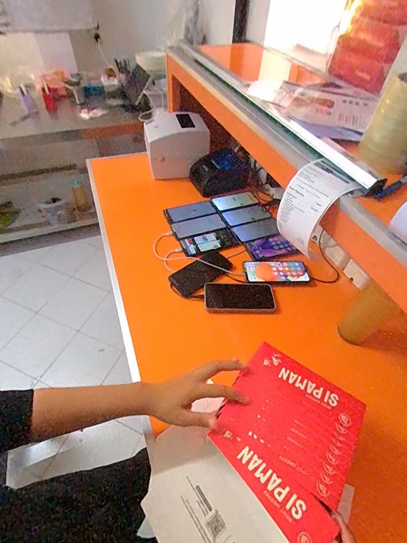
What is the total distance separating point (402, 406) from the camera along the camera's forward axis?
1.804 ft

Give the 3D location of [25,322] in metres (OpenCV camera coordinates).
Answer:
(-1.010, 0.291, 1.538)

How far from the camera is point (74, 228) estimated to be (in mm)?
1983

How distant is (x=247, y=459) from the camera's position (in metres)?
0.355

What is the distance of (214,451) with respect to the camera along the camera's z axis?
17.60 inches

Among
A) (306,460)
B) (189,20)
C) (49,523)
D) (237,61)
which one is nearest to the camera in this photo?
(306,460)

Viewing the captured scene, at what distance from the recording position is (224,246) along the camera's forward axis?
2.617 ft

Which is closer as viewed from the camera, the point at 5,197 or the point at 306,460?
the point at 306,460

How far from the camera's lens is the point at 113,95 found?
174.0 cm

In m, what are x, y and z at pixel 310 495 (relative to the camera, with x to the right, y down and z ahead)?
(0.133, 0.280, 0.338)

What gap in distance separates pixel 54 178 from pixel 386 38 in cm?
200.2

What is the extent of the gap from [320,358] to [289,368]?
22.3 centimetres

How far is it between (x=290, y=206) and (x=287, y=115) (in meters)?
0.188

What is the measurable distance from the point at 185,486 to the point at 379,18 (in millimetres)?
1023

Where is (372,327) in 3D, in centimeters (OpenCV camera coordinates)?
(37.0, 12.2, 59.2)

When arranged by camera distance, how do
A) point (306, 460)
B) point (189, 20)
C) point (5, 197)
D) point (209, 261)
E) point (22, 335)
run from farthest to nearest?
point (5, 197), point (22, 335), point (189, 20), point (209, 261), point (306, 460)

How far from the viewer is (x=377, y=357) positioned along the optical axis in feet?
1.933

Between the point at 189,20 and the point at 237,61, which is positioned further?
the point at 189,20

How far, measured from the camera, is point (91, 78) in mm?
2072

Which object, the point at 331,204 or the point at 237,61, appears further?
the point at 237,61

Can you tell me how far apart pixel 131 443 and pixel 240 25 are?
1.778m

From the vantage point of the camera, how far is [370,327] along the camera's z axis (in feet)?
1.949

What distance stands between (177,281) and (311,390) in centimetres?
39.4
